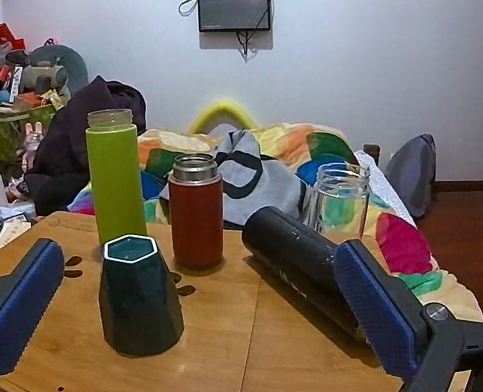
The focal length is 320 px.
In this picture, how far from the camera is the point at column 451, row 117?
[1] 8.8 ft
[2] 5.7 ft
2
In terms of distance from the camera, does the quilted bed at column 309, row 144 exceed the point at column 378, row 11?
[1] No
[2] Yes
1
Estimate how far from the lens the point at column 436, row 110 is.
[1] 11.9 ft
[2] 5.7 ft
2
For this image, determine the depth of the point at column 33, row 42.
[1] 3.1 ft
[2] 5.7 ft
2
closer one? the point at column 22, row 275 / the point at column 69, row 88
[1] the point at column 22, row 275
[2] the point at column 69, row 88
1
